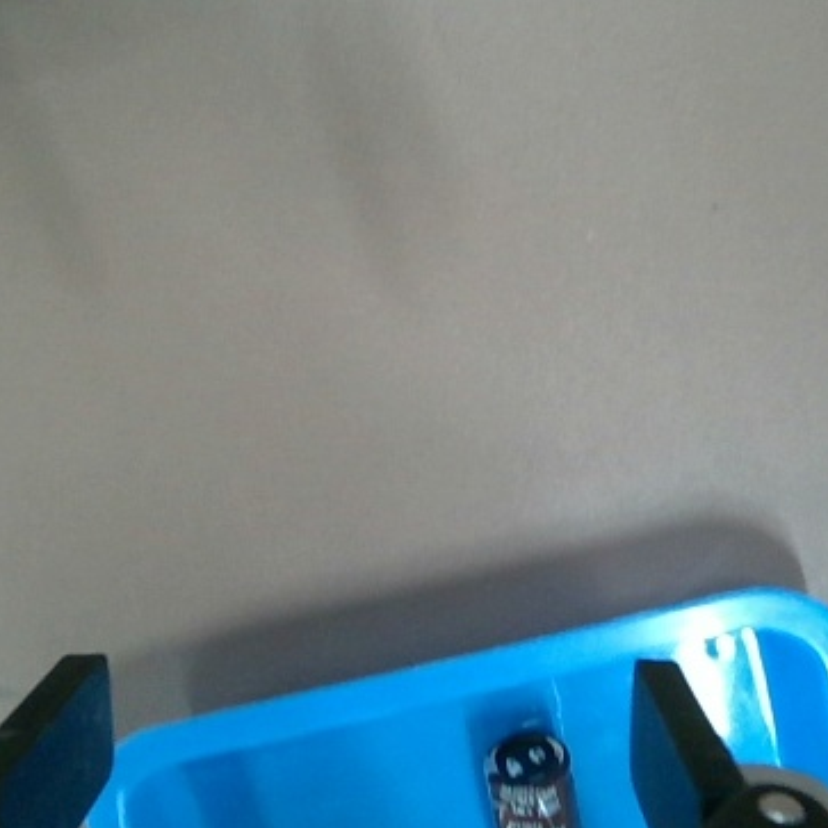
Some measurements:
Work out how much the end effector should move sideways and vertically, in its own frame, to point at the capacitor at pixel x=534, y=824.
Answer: 0.046 m to the right and 0.101 m down
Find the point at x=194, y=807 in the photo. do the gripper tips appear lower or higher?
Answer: higher
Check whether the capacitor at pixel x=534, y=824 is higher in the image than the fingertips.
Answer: no
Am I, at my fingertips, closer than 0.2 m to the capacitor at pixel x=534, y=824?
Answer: yes
